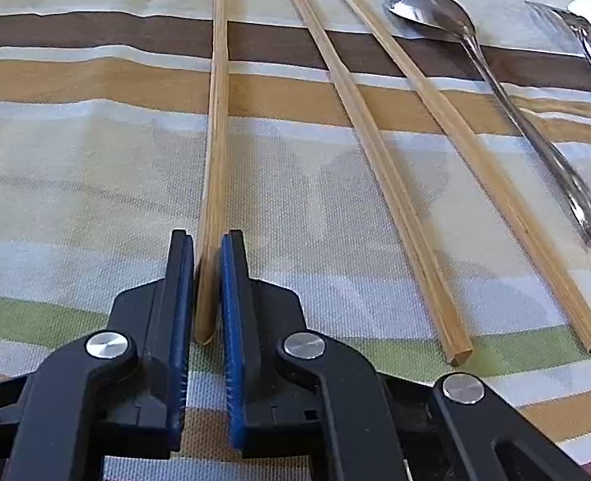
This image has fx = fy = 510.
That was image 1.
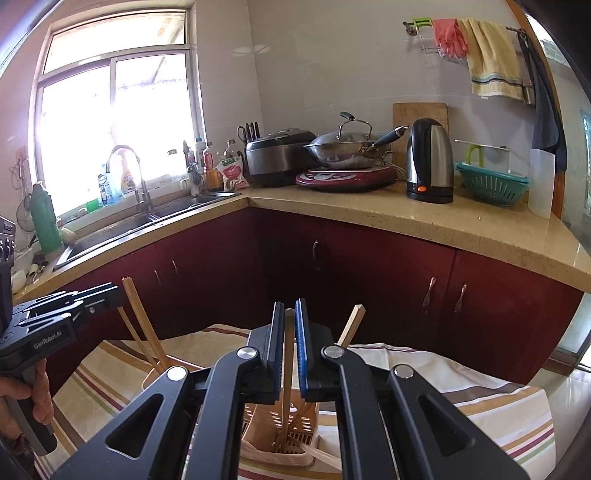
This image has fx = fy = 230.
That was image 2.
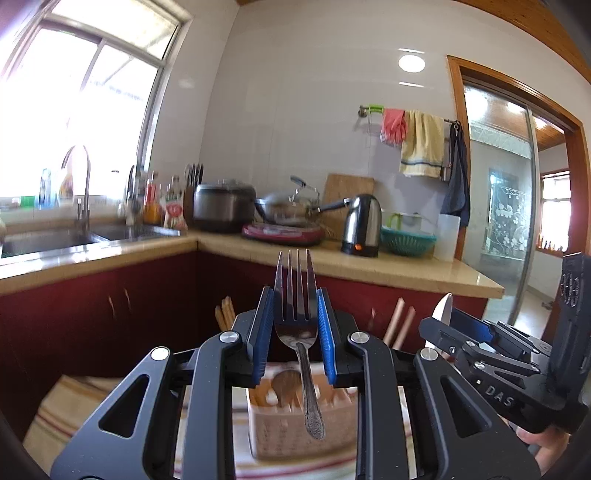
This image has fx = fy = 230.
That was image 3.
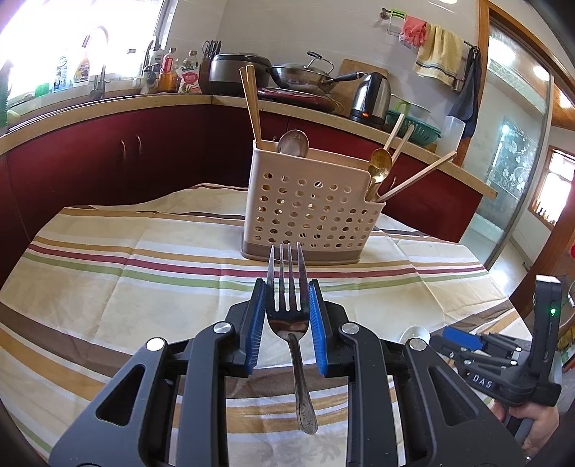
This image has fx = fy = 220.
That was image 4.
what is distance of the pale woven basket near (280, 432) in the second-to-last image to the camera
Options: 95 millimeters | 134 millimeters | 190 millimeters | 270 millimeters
190 millimeters

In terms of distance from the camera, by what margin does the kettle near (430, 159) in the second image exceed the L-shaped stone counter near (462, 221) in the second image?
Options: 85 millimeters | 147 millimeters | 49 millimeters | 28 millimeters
85 millimeters

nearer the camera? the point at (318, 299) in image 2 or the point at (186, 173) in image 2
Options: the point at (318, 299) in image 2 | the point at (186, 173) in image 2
the point at (318, 299) in image 2

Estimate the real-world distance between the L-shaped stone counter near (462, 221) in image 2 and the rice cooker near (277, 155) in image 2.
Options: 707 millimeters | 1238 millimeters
707 millimeters

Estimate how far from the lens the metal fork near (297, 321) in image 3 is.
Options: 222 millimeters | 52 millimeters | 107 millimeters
107 millimeters

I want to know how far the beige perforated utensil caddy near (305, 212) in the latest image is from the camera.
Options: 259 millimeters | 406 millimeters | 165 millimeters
259 millimeters

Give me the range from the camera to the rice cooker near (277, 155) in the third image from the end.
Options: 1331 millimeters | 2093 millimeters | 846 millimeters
846 millimeters

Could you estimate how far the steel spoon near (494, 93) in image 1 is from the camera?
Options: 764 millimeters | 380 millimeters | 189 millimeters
189 millimeters

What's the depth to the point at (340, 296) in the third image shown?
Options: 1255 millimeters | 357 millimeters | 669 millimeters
669 millimeters

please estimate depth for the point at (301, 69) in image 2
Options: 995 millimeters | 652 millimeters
995 millimeters

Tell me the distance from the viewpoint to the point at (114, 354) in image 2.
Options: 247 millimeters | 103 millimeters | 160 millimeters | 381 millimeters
381 millimeters

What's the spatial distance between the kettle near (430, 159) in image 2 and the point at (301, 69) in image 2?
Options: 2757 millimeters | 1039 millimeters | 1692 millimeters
1039 millimeters

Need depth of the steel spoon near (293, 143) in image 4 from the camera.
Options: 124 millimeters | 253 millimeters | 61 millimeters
253 millimeters

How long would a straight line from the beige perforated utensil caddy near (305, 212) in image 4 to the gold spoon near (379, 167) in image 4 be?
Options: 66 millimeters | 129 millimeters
129 millimeters

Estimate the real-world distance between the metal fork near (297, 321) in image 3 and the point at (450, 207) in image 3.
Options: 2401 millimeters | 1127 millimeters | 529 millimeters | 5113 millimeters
1127 millimeters

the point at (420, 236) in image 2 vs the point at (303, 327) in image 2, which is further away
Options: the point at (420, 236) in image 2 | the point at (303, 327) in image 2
the point at (420, 236) in image 2

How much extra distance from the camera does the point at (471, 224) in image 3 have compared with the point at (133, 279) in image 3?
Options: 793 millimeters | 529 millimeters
529 millimeters

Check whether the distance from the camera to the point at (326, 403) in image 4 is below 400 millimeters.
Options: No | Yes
Yes

